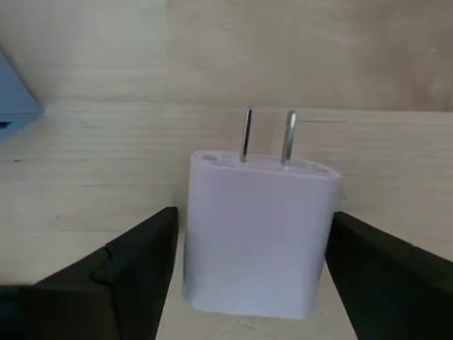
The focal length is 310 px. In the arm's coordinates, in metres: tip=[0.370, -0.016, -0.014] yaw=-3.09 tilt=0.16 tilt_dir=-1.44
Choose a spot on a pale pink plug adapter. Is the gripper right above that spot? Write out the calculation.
Pale pink plug adapter: pixel (260, 231)
Going straight down, the gripper lands at: (253, 219)
Error right in the image ≈ 0.000 m
Error up in the image ≈ 0.006 m (measured in the arm's xy plane; from this camera angle, the point appears below the landing spot)
Image right, in the arm's axes = (cos(yaw), sin(yaw)) = (cos(-3.09), sin(-3.09)) = (-0.999, -0.052)
Image up, in the arm's axes = (-sin(yaw), cos(yaw)) = (0.052, -0.999)
Move = error right × image right + error up × image up = 0.000 × (-0.999, -0.052) + 0.006 × (0.052, -0.999) = (0.000, -0.006) m
New position = tip + move = (0.370, -0.016) + (0.000, -0.006) = (0.370, -0.022) m
Length of the move = √(0.000² + (-0.006)²) = 0.006 m
Lined up (within 0.02 m)? 0.006 < 0.02, so yes
